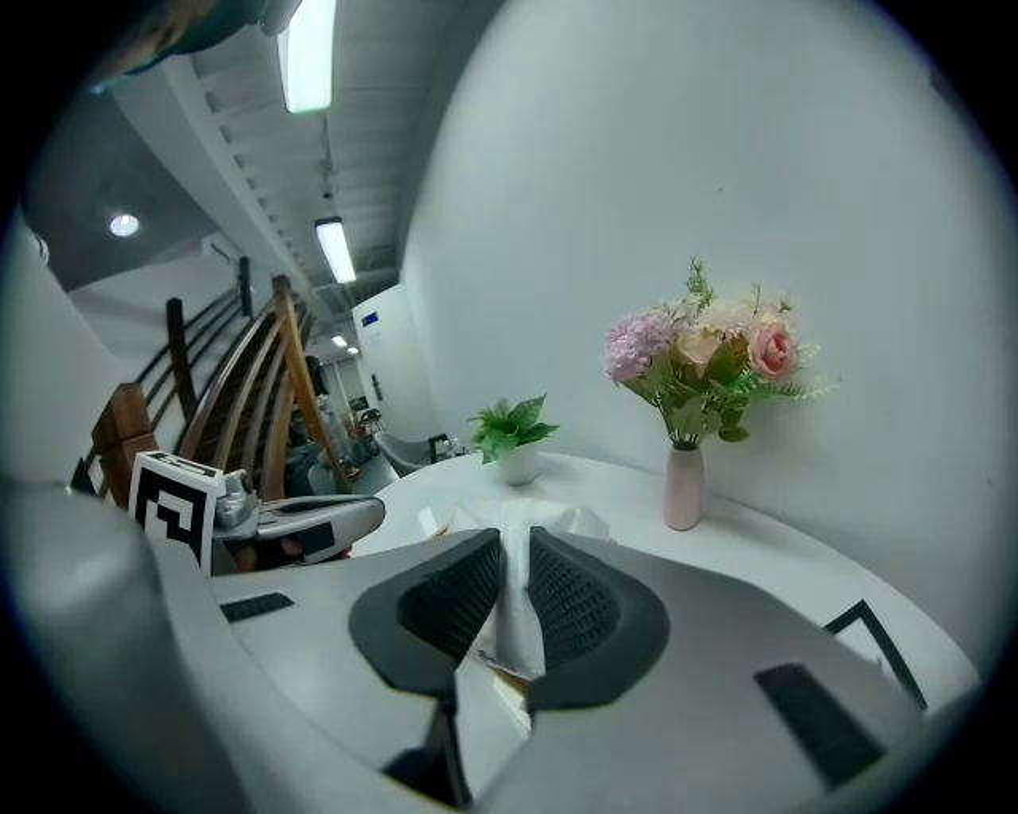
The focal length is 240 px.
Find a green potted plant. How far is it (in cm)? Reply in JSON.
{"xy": [506, 433], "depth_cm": 47.9}
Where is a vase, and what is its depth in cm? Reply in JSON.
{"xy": [684, 479], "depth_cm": 27.3}
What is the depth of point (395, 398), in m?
2.829
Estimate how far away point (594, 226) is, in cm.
37.2
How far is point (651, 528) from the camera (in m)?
0.314
